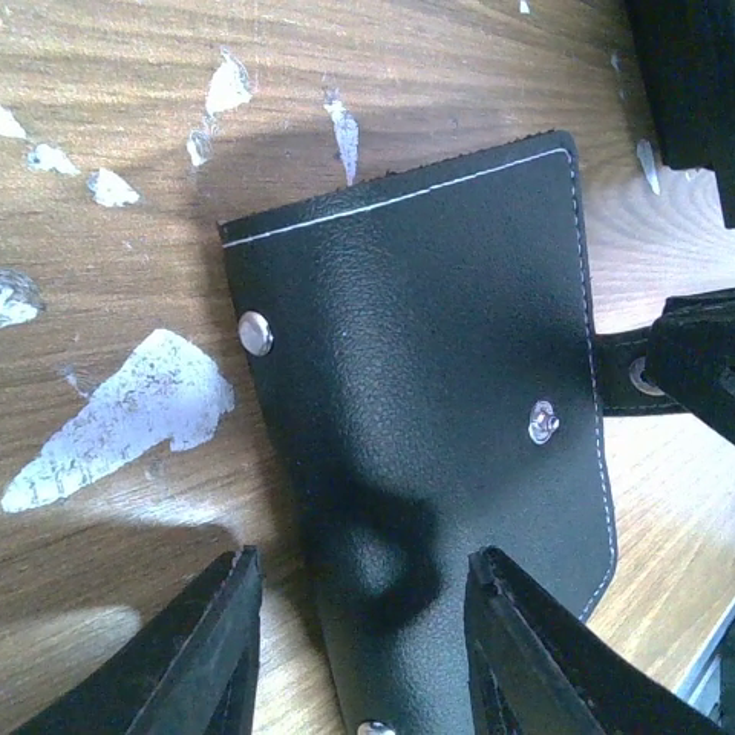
> To aim straight at the small metal stud at pixel (254, 328), how far up or down in the tool frame should the gripper travel in m?
A correction of 0.041m up.
> Looking down the gripper's axis, how far ahead of the tips is the small metal stud at pixel (254, 328) in m?
That'd be 0.008m.
> What left-right shift would put the TCP in line with the small metal stud at pixel (254, 328) in m?
It's 0.015m left.
